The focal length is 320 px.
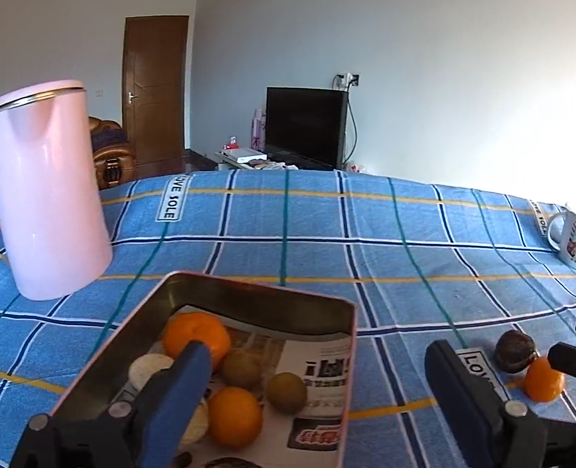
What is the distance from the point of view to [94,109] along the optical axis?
10.598 feet

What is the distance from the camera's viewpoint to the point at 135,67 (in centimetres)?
337.4

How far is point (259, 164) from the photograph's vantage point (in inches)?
80.01

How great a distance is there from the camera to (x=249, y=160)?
211.7cm

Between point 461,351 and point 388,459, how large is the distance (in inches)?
4.87

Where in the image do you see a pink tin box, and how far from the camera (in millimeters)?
[253, 302], 238 millimeters

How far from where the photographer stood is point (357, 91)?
1.632 meters

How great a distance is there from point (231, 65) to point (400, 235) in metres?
3.038

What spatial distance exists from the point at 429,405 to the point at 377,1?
6.058 ft

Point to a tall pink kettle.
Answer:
(47, 196)

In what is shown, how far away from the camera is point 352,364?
16.3 centimetres

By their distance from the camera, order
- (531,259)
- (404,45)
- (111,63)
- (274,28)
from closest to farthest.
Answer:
(531,259) < (404,45) < (274,28) < (111,63)

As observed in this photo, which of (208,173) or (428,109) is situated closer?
(208,173)

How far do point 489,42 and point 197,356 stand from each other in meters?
1.481

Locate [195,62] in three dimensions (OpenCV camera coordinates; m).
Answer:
(-1.255, -2.275, 3.615)

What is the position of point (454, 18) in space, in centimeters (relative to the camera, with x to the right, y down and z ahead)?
(71.0, -99.5, 103.0)

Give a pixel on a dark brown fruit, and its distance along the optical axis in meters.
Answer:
(514, 351), 0.193 meters

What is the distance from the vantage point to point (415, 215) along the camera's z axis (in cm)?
42.5

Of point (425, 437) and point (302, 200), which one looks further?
point (302, 200)

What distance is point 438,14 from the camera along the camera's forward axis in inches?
42.78
